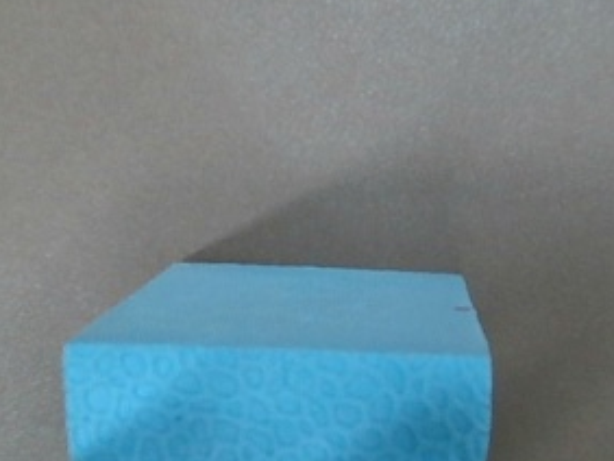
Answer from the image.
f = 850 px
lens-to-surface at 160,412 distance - 120 mm
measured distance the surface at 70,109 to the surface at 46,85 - 7 mm
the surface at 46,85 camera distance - 175 mm
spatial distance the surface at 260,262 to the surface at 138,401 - 59 mm
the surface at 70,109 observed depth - 175 mm
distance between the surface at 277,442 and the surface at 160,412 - 17 mm
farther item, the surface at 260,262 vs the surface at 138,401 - The surface at 260,262
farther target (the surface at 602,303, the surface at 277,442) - The surface at 602,303
